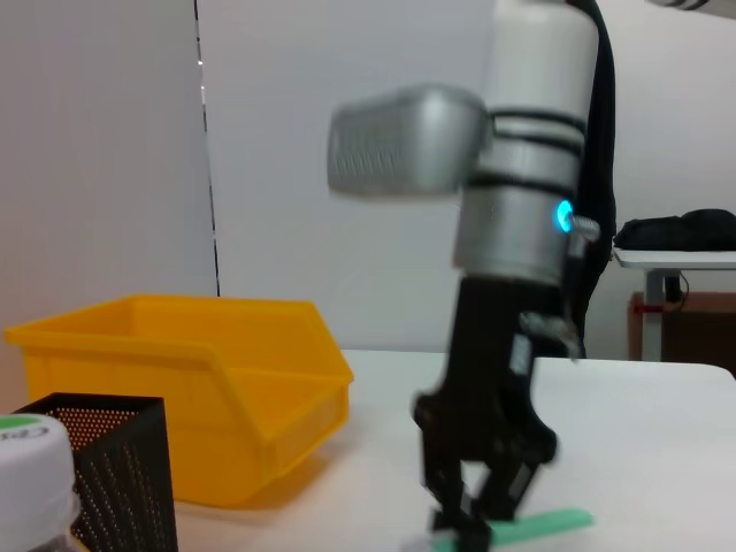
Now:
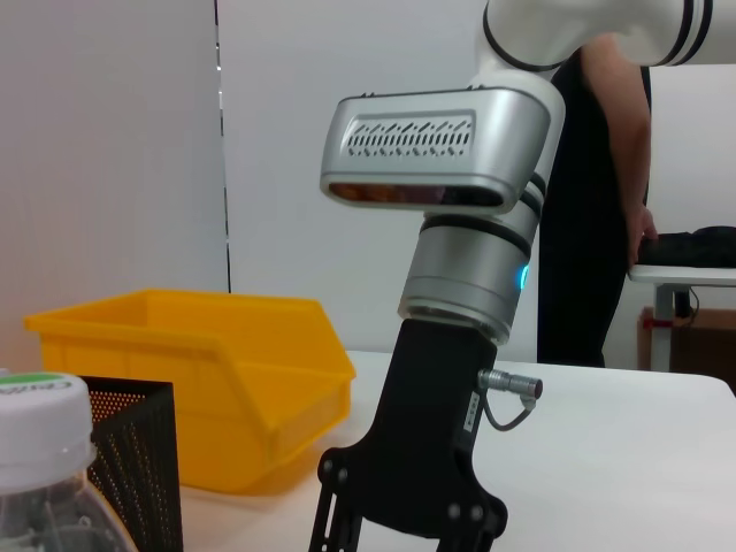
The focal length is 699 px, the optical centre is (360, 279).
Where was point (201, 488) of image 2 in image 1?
[197, 503]
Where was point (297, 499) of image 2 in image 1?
[296, 511]
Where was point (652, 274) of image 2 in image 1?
[642, 259]
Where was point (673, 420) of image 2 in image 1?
[677, 412]
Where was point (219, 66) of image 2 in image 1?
[200, 60]
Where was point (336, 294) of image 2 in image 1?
[328, 293]
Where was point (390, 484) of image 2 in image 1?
moved
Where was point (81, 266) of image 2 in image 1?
[63, 273]
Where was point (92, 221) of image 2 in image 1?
[73, 226]
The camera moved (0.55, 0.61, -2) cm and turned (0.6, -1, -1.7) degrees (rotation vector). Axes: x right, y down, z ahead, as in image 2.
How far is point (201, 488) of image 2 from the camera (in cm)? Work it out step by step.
Match in image 1: (197, 503)
Lens distortion: small
With the camera's turn undone = (197, 503) rotated by (-0.6, 1, 1.7) degrees = (203, 505)
Shift in y = 505 - 488 = 17 px
Pixels from centre = 505 - 279 = 226 px
Depth = (focal length * move down - pixels from centre * move ahead) / shift = (699 * 0.61 - 226 * (-2)) / 17 = (426.39 - (-452)) / 17 = 878.39 / 17 = 51.7 cm
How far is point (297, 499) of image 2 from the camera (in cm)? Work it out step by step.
Match in image 1: (296, 511)
Lens distortion: small
With the camera's turn undone = (296, 511) rotated by (-0.6, 1, 1.7) degrees = (301, 517)
Shift in y = 517 - 499 = 18 px
Pixels from centre = 517 - 279 = 238 px
Depth = (focal length * move down - pixels from centre * move ahead) / shift = (699 * 0.61 - 238 * (-2)) / 18 = (426.39 - (-476)) / 18 = 902.39 / 18 = 50.1 cm
